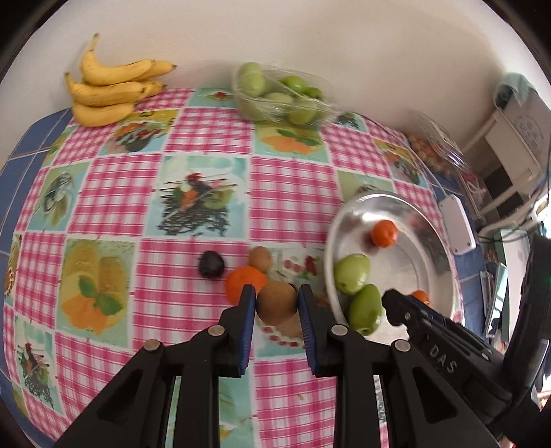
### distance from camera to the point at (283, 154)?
Roughly 28.8 centimetres from the viewpoint.

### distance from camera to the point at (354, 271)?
Roughly 20.4 centimetres from the viewpoint.

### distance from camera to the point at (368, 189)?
Roughly 30.3 centimetres from the viewpoint.

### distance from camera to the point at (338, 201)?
Roughly 27.9 centimetres from the viewpoint.

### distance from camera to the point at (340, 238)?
Roughly 24.3 centimetres from the viewpoint.

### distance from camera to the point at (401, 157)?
Roughly 37.5 centimetres from the viewpoint.

